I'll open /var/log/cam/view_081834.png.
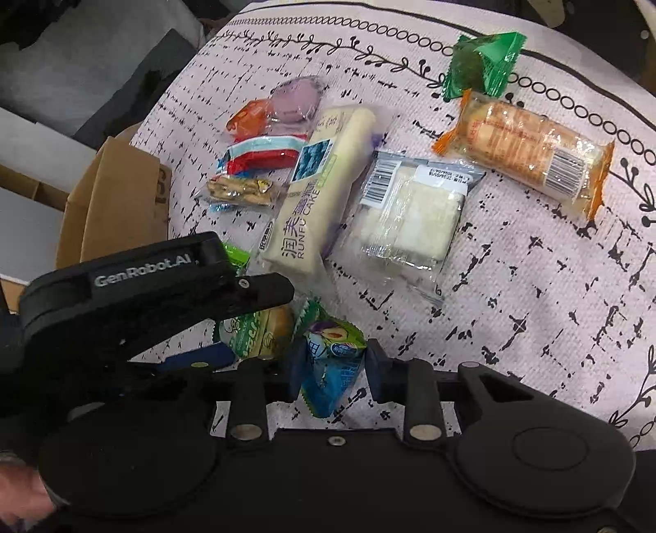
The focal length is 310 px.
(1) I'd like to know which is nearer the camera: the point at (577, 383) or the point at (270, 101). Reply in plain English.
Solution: Of the point at (577, 383) and the point at (270, 101), the one in front from the camera's view is the point at (577, 383).
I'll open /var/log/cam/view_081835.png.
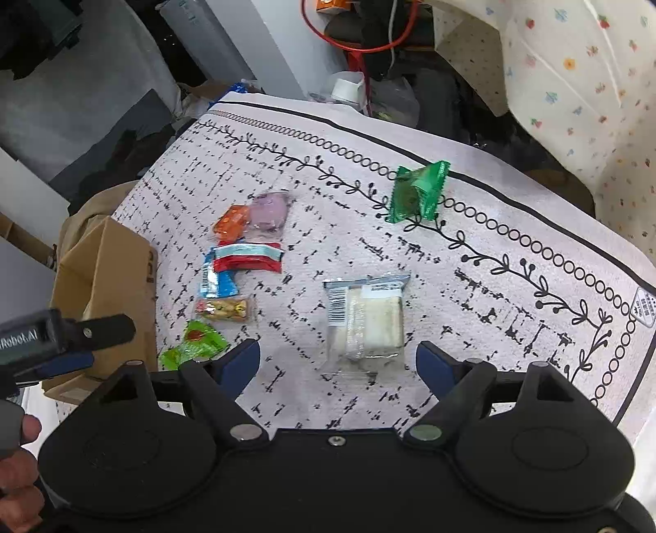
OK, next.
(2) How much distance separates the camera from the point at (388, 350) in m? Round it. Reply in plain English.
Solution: In camera coordinates, the point at (388, 350) has a depth of 0.20m.
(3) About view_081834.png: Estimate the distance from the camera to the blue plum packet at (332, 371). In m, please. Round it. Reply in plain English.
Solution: The z-distance from the camera to the blue plum packet at (332, 371) is 0.13m.
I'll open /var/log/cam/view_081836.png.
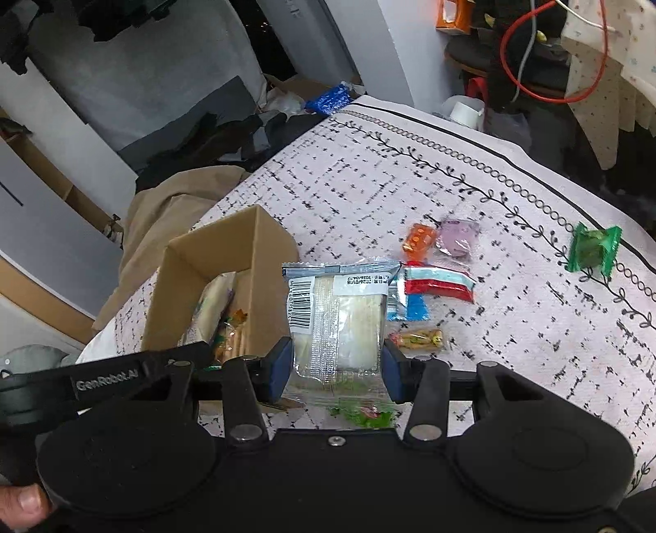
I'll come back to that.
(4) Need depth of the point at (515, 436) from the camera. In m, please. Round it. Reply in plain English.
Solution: In camera coordinates, the point at (515, 436) has a depth of 0.05m.
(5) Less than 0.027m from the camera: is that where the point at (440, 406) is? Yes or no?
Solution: No
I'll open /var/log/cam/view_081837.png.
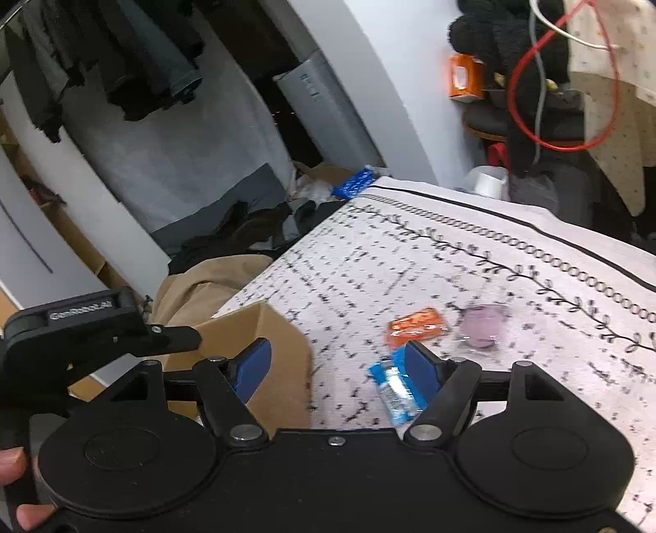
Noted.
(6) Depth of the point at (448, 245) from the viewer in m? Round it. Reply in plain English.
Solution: The distance from the camera to the point at (448, 245) comes out to 0.34m.
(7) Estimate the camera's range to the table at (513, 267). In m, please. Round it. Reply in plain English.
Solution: In camera coordinates, the table at (513, 267) has a depth of 0.26m.
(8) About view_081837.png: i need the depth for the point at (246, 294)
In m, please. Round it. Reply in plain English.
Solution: The camera sees the point at (246, 294) at a depth of 0.50m.
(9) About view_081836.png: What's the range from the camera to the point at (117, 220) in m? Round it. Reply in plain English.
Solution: The point at (117, 220) is at a depth of 1.53m.
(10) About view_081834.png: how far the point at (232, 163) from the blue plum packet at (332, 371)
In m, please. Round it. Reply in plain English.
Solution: As the crow flies, the point at (232, 163) to the blue plum packet at (332, 371) is 0.17m.
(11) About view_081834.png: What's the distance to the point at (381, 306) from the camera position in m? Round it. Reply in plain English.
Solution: Looking through the camera, the point at (381, 306) is about 0.16m away.
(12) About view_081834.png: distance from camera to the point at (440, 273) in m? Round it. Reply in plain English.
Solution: The point at (440, 273) sits 0.15m from the camera.
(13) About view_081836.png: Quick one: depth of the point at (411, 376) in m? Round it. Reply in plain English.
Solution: The camera is separated from the point at (411, 376) by 0.09m.
